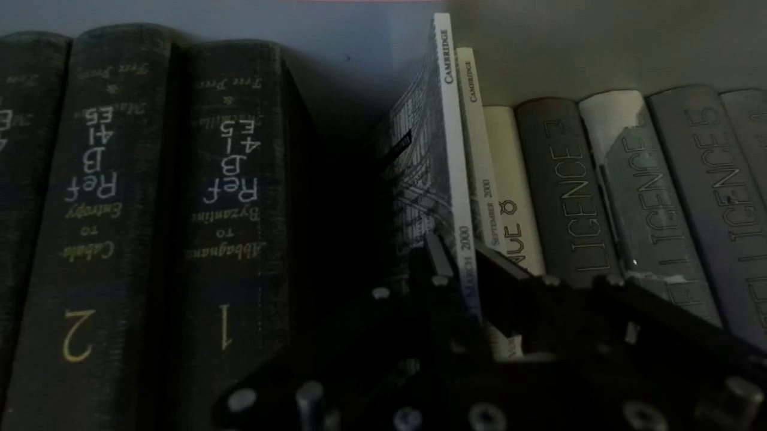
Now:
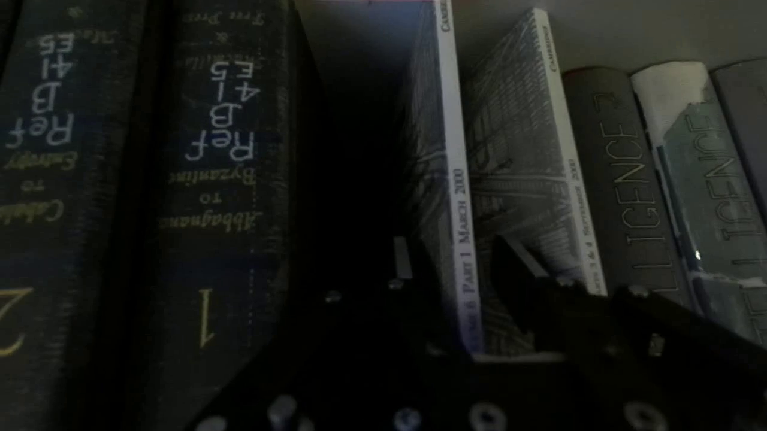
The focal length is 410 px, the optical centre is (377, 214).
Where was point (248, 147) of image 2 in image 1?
[253, 190]
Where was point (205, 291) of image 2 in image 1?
[224, 306]
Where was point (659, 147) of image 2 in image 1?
[601, 166]
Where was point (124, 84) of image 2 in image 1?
[154, 145]
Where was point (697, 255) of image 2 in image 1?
[633, 257]
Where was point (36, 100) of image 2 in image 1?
[86, 162]
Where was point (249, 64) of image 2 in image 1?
[251, 122]
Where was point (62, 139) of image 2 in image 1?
[109, 193]
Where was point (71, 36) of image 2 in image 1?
[110, 109]
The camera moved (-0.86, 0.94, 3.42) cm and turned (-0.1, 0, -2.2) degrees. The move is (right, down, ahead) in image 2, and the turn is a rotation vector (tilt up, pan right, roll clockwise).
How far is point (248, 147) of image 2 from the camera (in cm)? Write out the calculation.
Same point in image 1: (253, 190)
Lens distortion: small
Without the rotation = (253, 190) rotated by (0.1, 0, 2.2) degrees = (254, 185)
Shift in y = 185 - 147 = 38 px
Pixels from centre = 185 - 214 = -29 px
Depth = (focal length * move down - pixels from centre * move ahead) / shift = (410 * 0.94 - (-29) * 3.42) / 38 = (385.4 - (-99.18)) / 38 = 484.58 / 38 = 12.8 cm
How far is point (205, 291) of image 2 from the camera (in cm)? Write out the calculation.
Same point in image 1: (224, 306)
Lens distortion: small
Without the rotation = (224, 306) rotated by (0.1, 0, 2.2) degrees = (221, 299)
Shift in x = 221 - 205 = 16 px
Pixels from centre = 221 - 377 = -156 px
Depth = (focal length * move right - pixels from centre * move ahead) / shift = (410 * (-0.86) - (-156) * 3.42) / 16 = (-352.6 - (-533.52)) / 16 = 180.92 / 16 = 11.3 cm
